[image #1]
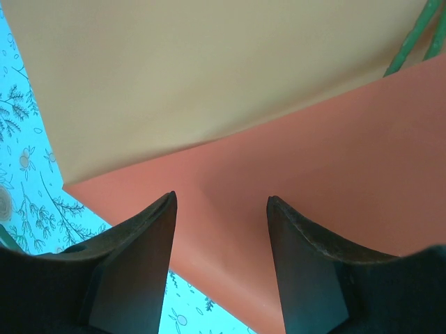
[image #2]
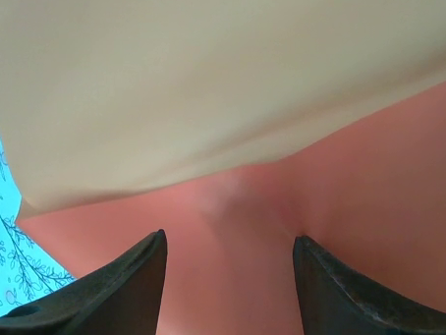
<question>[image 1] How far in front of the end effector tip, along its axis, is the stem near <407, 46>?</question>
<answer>1.7 in</answer>
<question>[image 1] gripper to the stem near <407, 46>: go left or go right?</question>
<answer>right</answer>
